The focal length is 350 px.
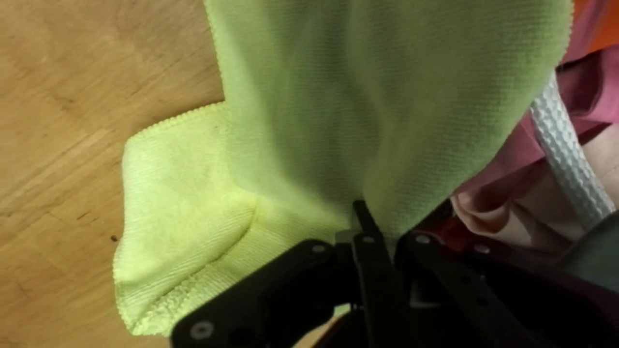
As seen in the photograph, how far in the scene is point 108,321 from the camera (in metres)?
0.276

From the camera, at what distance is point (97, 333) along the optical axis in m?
0.282

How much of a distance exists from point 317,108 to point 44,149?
0.545 ft

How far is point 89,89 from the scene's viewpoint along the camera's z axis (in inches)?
7.56

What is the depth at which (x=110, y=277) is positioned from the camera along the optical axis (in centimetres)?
25.5

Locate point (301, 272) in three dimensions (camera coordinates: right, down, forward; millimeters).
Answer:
(-3, 29, 108)

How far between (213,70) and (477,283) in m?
0.158

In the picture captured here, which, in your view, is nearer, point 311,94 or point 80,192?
point 311,94

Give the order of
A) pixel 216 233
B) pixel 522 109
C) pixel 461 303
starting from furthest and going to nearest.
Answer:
pixel 216 233, pixel 522 109, pixel 461 303

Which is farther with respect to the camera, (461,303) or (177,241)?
(177,241)

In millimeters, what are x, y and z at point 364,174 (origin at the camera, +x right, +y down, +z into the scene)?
(24, -1, 160)

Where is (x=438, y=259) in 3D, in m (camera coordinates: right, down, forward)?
(0.040, 0.026, 0.112)

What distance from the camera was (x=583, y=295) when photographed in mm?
97

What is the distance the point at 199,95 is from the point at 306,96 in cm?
6.5

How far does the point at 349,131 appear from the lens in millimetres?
161

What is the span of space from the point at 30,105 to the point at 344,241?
191 mm

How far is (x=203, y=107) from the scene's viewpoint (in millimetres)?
192

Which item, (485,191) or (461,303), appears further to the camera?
(485,191)

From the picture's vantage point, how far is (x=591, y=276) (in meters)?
0.125

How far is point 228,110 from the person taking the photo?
18.5cm

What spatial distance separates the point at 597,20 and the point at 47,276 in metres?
0.343

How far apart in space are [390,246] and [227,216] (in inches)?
4.13

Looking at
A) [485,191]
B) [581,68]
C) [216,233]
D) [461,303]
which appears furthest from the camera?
[216,233]
